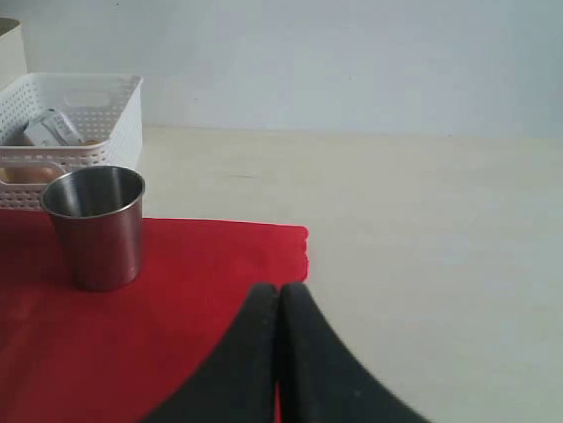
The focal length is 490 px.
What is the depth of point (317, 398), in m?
0.07
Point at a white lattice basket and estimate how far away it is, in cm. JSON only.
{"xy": [101, 103], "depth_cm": 62.8}
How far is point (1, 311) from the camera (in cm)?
36.8
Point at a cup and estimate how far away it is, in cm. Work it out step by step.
Pixel: (93, 204)
Edge pixels: (92, 166), (92, 290)
Apparent size = 290 - 166 = 124 px
Real size ≈ 10.1 cm
Distance = focal length × real size / apparent size = 490 × 10.1 / 124 = 39.9 cm
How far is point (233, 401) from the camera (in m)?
0.07
